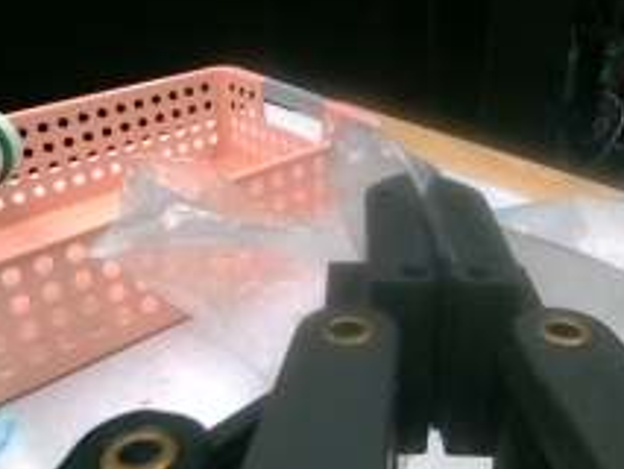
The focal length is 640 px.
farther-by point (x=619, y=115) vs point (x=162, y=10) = 59.6 cm
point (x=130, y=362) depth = 35.0 cm
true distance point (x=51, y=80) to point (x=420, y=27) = 81.0 cm
